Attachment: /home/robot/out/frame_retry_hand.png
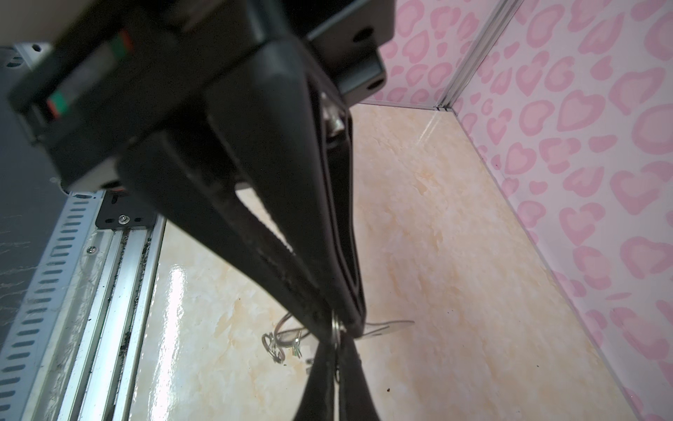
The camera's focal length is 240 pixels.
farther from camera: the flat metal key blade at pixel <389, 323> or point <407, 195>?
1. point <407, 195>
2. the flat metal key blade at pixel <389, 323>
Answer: 1
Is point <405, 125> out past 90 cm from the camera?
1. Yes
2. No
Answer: 2
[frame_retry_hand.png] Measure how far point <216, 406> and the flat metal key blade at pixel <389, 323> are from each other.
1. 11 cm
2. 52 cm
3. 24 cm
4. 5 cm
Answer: 3
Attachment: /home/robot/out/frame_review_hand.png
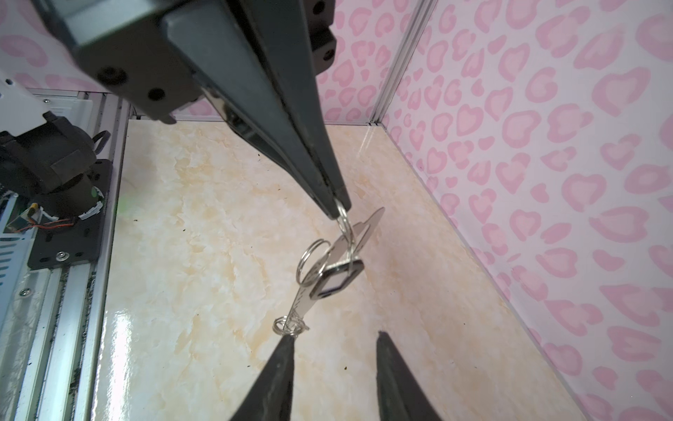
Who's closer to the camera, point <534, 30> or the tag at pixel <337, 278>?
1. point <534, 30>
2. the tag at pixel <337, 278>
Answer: 2
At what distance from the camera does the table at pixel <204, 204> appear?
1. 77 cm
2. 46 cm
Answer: 2
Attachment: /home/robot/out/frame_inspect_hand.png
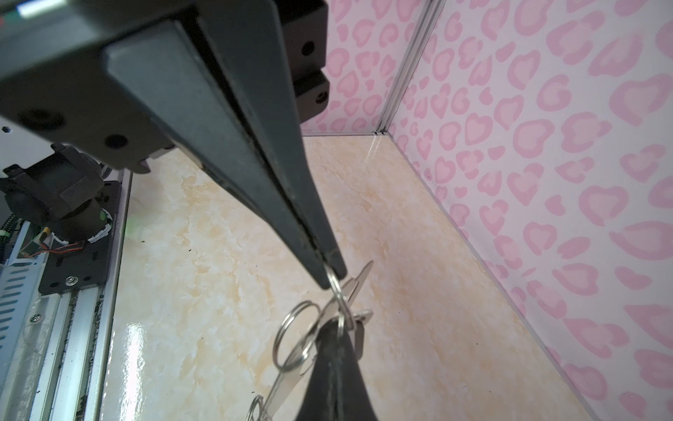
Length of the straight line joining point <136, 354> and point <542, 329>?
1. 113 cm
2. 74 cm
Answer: 2
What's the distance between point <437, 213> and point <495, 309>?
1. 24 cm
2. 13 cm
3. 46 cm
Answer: 1
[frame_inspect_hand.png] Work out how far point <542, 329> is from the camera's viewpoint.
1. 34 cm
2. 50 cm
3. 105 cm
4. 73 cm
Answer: 2
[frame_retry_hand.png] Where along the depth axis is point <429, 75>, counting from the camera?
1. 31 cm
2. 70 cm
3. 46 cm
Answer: 2
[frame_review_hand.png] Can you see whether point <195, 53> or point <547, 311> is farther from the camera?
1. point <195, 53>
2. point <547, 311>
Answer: 2
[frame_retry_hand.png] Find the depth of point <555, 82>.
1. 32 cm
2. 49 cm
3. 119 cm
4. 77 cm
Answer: 2
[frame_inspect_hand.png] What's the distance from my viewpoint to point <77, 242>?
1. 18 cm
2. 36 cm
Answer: 2
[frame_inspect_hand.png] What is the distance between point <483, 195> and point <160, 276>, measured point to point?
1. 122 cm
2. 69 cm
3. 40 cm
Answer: 2
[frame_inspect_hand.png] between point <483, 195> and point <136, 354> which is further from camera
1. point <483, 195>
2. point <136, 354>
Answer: 1
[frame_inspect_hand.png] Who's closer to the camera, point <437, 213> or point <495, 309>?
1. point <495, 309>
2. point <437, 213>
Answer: 1
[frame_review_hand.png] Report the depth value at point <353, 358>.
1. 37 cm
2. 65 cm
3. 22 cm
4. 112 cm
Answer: 1
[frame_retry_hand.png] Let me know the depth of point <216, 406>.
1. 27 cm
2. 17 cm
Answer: 1
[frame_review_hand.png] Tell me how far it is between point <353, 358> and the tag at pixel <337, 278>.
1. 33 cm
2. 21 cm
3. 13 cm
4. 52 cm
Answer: 1
